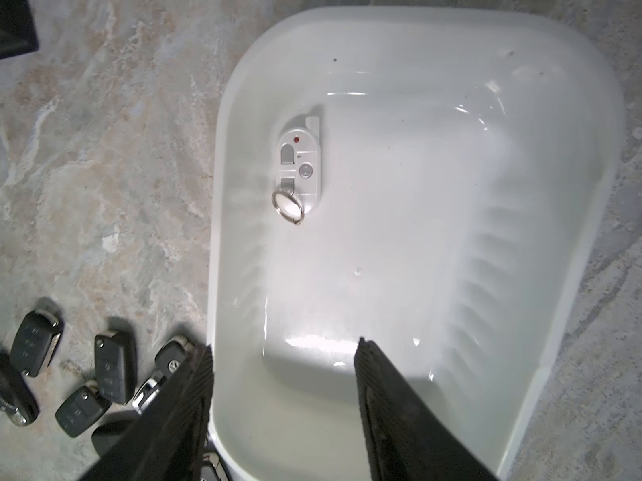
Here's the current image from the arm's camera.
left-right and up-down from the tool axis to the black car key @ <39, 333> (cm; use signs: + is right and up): [-21.8, -9.1]
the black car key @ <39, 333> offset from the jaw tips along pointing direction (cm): 11.6
